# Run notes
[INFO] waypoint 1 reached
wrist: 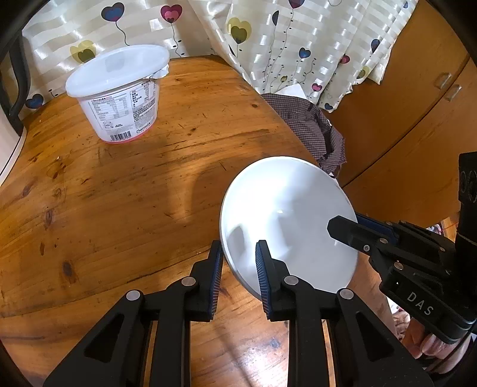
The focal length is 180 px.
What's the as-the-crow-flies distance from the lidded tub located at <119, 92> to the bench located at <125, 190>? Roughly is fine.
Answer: 10 cm
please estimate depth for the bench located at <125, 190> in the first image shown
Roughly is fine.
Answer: 16 cm
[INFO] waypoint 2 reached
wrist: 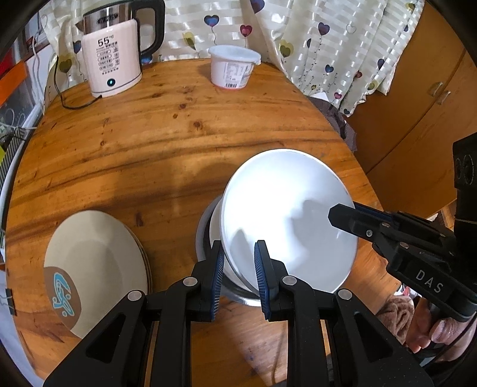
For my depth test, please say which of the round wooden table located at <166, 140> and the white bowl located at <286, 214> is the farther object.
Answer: The round wooden table
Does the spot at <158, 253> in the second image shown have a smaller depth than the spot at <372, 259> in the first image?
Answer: No
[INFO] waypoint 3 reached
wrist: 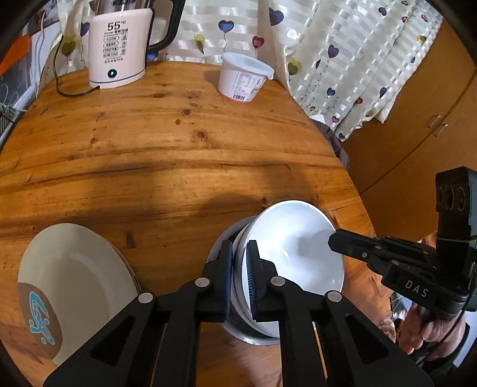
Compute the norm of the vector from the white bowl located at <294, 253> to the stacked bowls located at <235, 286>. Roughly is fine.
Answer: 8 cm
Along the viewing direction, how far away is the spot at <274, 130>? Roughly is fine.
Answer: 35 cm
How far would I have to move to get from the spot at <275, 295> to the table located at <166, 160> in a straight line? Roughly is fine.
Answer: 21 cm
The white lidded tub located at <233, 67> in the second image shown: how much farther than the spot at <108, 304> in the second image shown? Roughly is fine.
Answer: 17 cm
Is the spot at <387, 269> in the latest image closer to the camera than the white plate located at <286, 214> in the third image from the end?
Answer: Yes
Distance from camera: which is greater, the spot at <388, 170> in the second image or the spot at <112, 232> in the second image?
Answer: The spot at <388, 170> in the second image
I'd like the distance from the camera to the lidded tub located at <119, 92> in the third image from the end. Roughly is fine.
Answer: 12 cm
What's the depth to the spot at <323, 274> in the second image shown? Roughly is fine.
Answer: 13 cm
